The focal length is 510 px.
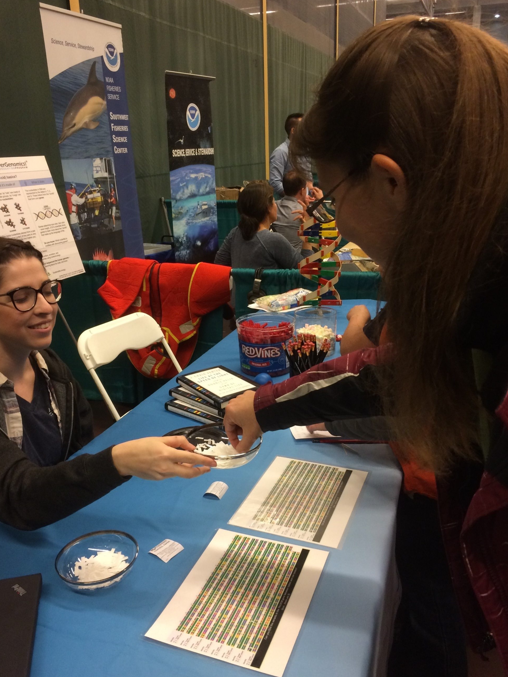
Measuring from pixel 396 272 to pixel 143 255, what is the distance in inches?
134

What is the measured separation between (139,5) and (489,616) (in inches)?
206

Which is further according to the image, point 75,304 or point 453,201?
point 75,304

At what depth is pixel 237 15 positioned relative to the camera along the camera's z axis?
20.1ft

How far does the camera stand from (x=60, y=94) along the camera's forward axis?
10.2ft

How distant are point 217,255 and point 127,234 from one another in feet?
2.18

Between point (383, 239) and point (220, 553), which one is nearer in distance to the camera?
point (383, 239)

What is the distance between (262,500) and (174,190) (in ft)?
11.2

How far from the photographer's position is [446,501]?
38.5 inches

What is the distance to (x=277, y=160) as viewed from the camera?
17.4 ft

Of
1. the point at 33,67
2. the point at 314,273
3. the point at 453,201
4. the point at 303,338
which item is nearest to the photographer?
the point at 453,201

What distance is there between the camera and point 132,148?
12.6 feet

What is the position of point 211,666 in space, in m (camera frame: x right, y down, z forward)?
(-0.06, 0.45, 0.70)

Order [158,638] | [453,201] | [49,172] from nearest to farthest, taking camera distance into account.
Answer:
[453,201], [158,638], [49,172]

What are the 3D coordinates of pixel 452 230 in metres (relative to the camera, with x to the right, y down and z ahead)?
(0.25, -0.13, 0.63)

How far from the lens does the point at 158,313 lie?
276cm

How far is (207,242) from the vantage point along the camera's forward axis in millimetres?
4546

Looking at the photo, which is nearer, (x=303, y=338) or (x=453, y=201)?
(x=453, y=201)

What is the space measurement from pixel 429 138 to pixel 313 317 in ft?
4.64

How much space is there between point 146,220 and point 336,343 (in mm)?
3644

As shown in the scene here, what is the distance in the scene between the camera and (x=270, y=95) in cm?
732

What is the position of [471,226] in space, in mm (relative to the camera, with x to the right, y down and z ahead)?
(267, -137, 625)

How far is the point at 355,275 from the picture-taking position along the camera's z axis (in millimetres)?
2562
